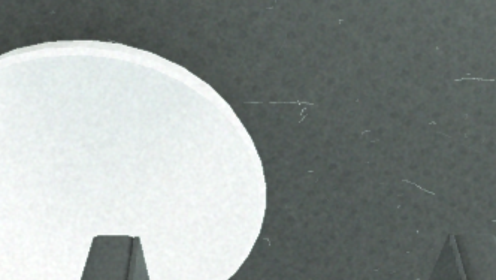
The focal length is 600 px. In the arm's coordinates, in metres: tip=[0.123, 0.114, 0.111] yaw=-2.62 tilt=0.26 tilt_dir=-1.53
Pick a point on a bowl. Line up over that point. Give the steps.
Bowl: at (81, 175)
Spot straight below the gripper: (220, 0)
Error right in the image ≈ -0.075 m
Error up in the image ≈ -0.088 m
Image right, in the arm's axes = (cos(yaw), sin(yaw)) = (cos(-2.62), sin(-2.62)) = (-0.867, -0.498)
Image up, in the arm's axes = (-sin(yaw), cos(yaw)) = (0.498, -0.867)
Move = error right · image right + error up · image up = -0.075 · (-0.867, -0.498) + (-0.088) · (0.498, -0.867) = (0.021, 0.114) m
Goal = tip + move = (0.123, 0.114) + (0.021, 0.114) = (0.144, 0.228) m
Length of the move = √(0.021² + 0.114²) = 0.116 m
Lined up before moving (within 0.02 m)? 0.116 ≥ 0.02, so no
